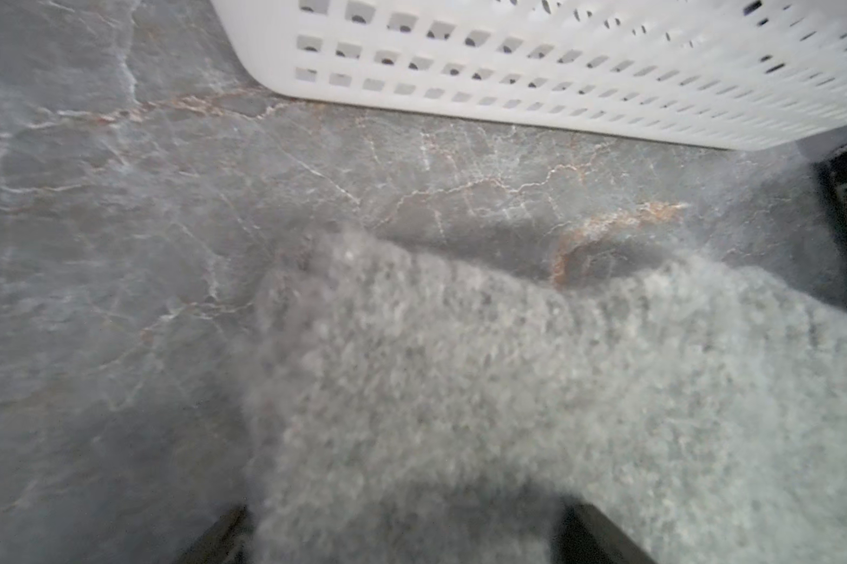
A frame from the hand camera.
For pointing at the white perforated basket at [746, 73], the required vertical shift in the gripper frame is up.
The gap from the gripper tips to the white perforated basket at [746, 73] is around 18 cm.
